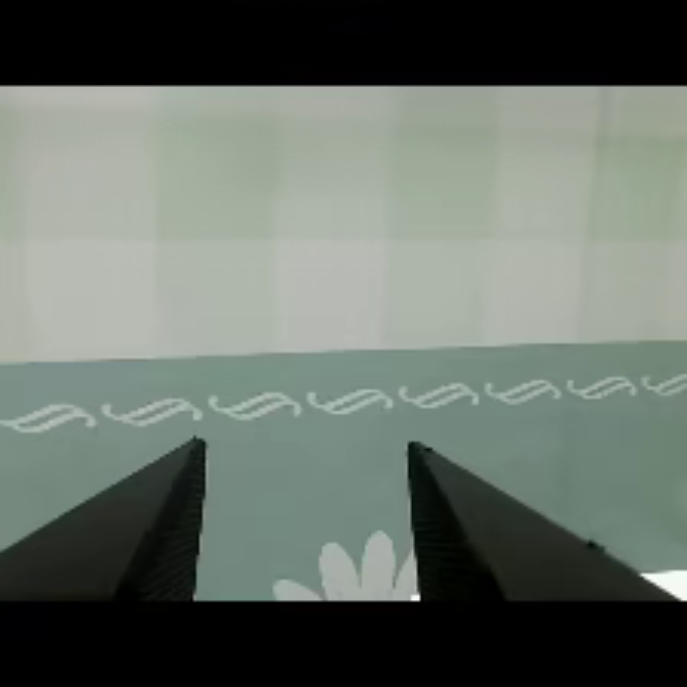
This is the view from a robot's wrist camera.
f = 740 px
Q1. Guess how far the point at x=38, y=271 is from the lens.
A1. Approximately 23.0 centimetres.

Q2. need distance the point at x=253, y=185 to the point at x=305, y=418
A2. Around 8.2 centimetres.

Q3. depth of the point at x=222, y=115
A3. It's roughly 23.3 centimetres from the lens.

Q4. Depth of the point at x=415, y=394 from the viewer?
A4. It's 27.1 centimetres away.

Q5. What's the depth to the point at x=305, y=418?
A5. Roughly 26.1 centimetres from the viewpoint.

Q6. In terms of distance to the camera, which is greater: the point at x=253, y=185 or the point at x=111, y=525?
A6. The point at x=253, y=185, by depth.

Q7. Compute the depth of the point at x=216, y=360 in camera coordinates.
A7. About 25.0 centimetres from the camera.

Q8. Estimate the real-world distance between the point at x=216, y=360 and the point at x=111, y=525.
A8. Estimated: 16.8 centimetres.

